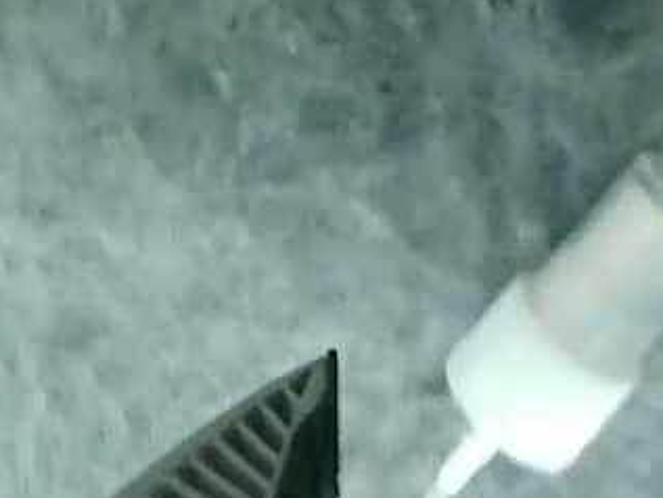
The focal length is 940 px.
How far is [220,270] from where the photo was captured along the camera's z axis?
0.162 metres

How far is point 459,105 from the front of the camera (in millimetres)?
133

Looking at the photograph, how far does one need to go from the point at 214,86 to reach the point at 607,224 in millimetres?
63

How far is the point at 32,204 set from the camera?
171 mm

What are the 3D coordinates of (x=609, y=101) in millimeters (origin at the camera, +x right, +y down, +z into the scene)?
(38, -20, 124)

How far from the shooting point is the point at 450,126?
0.443ft

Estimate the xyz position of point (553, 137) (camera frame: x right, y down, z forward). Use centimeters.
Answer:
(3.1, -1.6, 13.0)

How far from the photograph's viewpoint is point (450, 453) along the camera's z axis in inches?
6.30

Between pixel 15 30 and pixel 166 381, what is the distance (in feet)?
0.214

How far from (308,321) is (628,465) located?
0.188 ft

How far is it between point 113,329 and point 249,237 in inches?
1.43

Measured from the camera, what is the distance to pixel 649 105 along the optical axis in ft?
0.402

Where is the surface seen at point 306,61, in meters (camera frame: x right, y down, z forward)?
(-0.004, -0.028, 0.140)

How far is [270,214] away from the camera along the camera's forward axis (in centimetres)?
15.3

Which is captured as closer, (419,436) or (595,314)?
(595,314)

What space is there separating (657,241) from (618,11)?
3.1 cm

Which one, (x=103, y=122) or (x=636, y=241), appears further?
(x=103, y=122)

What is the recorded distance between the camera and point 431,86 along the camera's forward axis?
134 millimetres

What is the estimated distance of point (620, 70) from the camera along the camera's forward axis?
0.401 feet

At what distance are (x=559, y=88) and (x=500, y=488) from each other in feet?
0.235
